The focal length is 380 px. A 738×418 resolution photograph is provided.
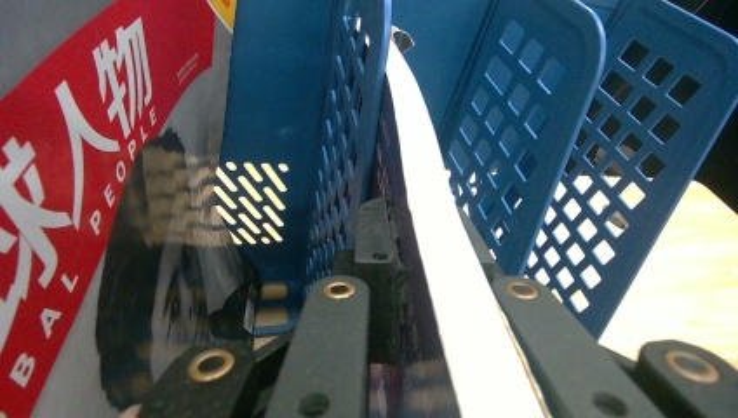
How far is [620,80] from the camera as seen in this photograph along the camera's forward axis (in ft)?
0.736

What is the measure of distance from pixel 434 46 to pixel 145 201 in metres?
0.160

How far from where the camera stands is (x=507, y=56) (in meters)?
0.185

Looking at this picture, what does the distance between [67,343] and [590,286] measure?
26.1 cm

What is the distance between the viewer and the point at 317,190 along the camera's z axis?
0.783 feet

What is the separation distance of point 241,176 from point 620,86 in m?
0.242

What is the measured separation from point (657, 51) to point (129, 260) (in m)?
0.259

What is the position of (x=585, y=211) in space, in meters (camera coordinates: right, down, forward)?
(0.138, 0.001, 0.240)

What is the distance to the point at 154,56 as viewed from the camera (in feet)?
0.394

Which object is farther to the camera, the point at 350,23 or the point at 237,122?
the point at 237,122

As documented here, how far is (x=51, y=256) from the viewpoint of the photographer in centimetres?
7.6

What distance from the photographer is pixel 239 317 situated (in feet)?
0.915

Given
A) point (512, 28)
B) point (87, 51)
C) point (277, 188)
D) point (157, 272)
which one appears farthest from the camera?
point (277, 188)

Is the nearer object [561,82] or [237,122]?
[561,82]

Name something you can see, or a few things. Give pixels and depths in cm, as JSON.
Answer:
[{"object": "red-covered magazine", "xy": [79, 175], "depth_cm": 8.5}]

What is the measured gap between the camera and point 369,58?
0.371 ft

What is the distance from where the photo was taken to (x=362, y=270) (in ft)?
0.258

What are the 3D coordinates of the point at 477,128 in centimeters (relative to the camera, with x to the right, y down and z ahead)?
(6.2, -4.6, 21.5)
